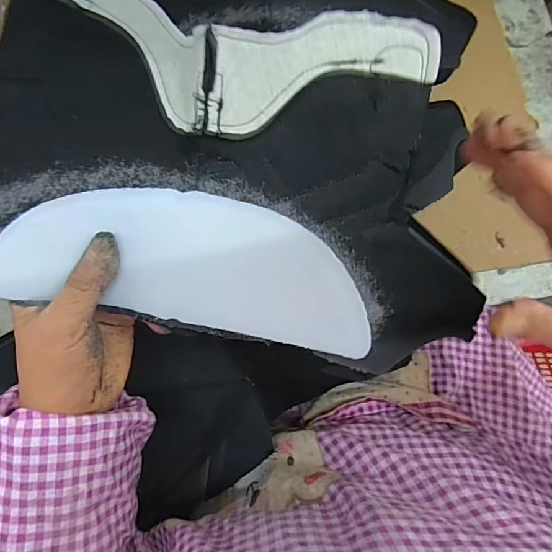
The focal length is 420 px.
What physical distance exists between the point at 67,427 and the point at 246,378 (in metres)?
0.157

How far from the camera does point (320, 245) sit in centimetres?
19.8

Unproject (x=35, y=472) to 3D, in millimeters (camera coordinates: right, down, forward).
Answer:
(-133, 105, 225)

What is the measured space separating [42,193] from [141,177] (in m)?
0.056

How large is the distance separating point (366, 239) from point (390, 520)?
161mm

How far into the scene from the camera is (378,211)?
26.5cm

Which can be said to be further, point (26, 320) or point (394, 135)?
point (394, 135)

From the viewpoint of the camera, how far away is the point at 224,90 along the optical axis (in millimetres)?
229

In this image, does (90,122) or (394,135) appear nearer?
(90,122)

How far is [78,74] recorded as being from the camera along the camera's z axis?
225mm

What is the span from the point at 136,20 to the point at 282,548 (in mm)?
317

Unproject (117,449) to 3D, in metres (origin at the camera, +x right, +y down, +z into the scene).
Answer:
(-0.099, 0.105, 0.258)

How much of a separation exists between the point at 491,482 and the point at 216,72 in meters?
0.332

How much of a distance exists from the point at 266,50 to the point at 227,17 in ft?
0.603

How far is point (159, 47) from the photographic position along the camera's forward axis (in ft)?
0.785

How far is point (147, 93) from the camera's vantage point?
0.766ft

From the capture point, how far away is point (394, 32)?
0.775ft

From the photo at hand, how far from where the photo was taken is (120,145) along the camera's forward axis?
0.231 meters

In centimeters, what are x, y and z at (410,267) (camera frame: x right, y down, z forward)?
(8.4, -0.8, 27.5)

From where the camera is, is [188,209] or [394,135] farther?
[394,135]

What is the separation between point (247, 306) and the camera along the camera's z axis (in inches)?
8.86
